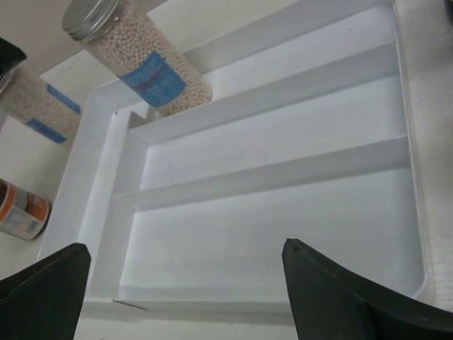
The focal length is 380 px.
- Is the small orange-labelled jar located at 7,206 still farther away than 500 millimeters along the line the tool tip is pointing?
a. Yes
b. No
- b. No
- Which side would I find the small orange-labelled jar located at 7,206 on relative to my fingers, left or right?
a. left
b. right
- a. left
